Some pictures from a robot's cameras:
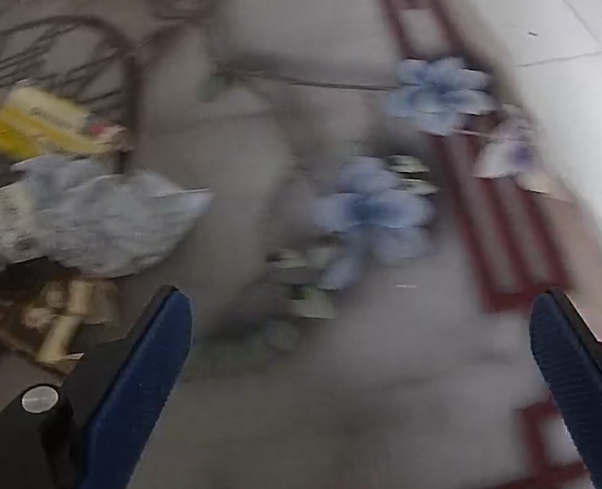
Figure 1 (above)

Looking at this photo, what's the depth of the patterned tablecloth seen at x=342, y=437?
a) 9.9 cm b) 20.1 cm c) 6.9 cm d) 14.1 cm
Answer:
b
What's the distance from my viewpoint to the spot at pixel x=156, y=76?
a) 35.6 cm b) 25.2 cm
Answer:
a
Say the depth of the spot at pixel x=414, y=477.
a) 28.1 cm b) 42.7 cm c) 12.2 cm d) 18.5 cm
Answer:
d
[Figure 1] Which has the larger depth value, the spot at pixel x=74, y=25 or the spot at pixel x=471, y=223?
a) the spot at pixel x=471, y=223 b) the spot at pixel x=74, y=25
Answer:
b
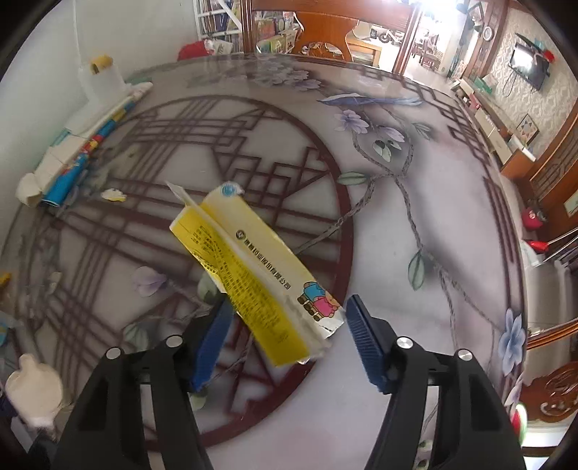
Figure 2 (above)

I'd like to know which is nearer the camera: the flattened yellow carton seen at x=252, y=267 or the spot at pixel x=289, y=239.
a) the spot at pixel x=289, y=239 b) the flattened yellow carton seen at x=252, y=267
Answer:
b
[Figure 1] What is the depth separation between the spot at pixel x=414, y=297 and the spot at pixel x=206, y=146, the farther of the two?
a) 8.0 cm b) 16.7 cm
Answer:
a
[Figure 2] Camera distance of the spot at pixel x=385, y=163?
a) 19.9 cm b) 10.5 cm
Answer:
a
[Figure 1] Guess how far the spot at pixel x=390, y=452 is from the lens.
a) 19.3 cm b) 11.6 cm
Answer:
a
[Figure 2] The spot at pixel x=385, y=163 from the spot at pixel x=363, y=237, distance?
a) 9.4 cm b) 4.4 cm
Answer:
a
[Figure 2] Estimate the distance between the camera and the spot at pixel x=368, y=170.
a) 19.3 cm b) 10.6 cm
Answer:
a
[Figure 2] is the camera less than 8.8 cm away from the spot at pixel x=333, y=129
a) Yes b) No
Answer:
b
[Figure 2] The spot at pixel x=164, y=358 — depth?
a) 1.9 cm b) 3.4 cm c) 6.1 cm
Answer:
c
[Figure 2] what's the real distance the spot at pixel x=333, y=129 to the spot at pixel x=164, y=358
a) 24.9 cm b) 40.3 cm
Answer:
a
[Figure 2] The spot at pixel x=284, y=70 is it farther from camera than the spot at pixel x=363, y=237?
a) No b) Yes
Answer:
b
